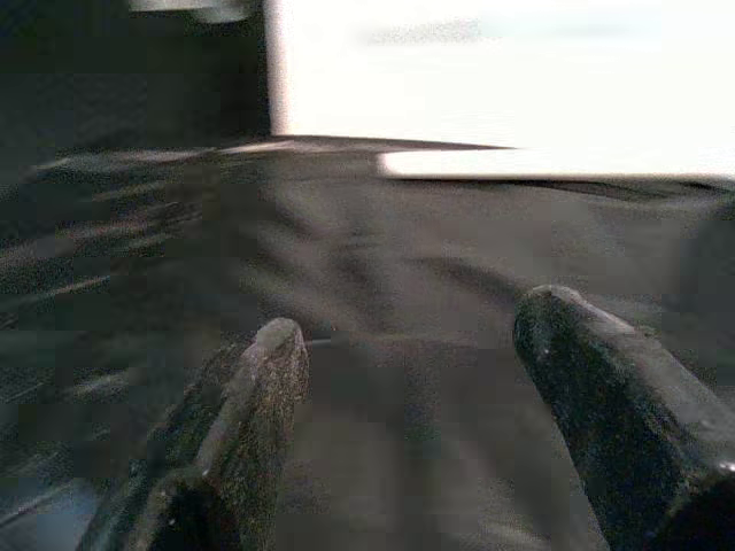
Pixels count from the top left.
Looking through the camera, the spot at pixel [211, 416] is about 2.6 inches away.
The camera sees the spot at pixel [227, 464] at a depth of 2.5 inches.
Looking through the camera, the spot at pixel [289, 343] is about 3.6 inches away.
